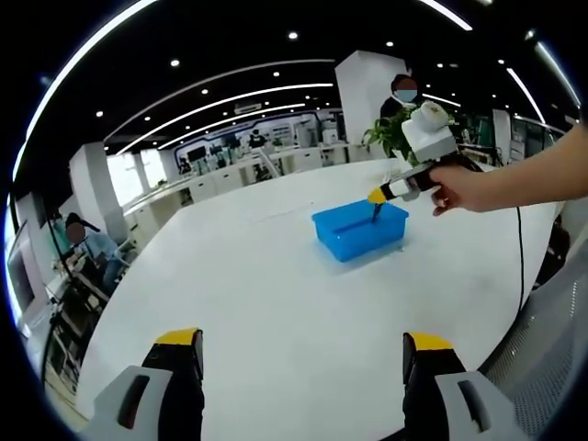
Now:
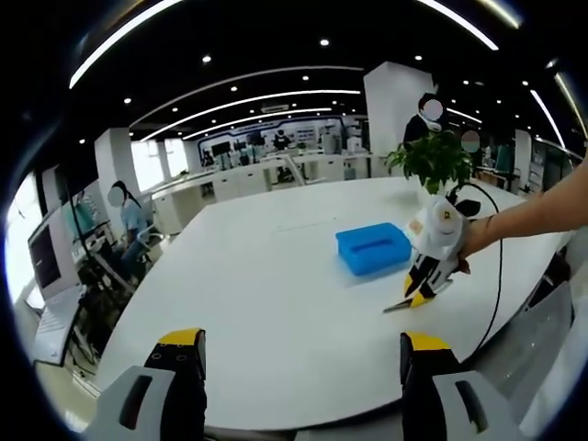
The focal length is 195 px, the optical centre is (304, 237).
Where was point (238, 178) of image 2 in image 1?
[214, 181]
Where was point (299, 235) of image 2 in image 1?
[272, 225]
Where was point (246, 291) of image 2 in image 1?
[212, 293]
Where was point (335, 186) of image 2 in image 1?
[313, 173]
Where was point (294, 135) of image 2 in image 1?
[269, 134]
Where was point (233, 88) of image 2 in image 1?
[204, 91]
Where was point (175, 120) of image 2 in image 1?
[148, 130]
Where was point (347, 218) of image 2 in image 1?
[326, 201]
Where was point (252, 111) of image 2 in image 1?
[225, 113]
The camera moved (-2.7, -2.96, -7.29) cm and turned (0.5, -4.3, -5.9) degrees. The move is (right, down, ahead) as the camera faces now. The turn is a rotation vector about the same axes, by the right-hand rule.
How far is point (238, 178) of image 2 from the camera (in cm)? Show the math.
In image 1: (214, 181)
Lens distortion: too large to triangulate
Depth by eye ≈ 255.9 cm
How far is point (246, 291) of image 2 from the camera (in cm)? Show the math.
In image 1: (212, 293)
Lens distortion: too large to triangulate
Depth by eye ≈ 40.4 cm
